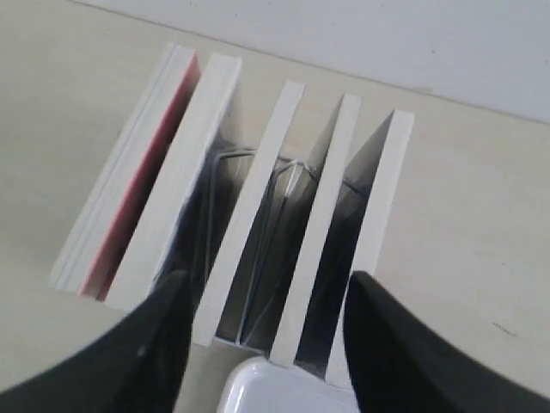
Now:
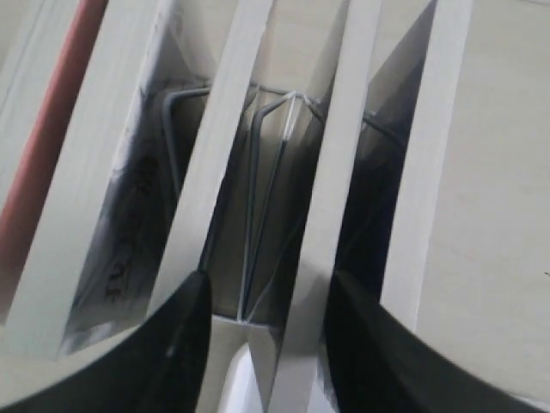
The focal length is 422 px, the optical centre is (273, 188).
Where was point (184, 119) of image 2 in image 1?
[222, 172]
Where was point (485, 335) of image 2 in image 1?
hidden
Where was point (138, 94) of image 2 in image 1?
[204, 153]
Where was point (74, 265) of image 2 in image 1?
[156, 254]
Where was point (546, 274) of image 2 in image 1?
[492, 328]
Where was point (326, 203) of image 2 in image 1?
[315, 230]
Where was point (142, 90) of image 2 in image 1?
[206, 151]
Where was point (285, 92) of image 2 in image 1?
[290, 160]
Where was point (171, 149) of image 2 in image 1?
[212, 191]
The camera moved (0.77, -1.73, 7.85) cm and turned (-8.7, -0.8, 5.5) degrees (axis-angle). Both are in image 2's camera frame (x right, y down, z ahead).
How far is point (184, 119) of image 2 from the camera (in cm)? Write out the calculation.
In image 1: (222, 172)
Lens distortion: small
With the camera's turn undone = (222, 172) rotated by (8.7, 0.8, -5.5) degrees = (223, 112)
Shift in x = 223 - 184 = 39 px
Pixels from centre = 223 - 273 = -50 px
Depth = (focal length · move right - pixels from centre · move ahead) / shift = (422 · 0.77 - (-50) · 7.85) / 39 = (324.94 - (-392.5)) / 39 = 717.44 / 39 = 18.4 cm
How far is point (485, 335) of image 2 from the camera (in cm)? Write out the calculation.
In image 1: hidden, so can't triangulate
Estimated depth ≈ 31.8 cm
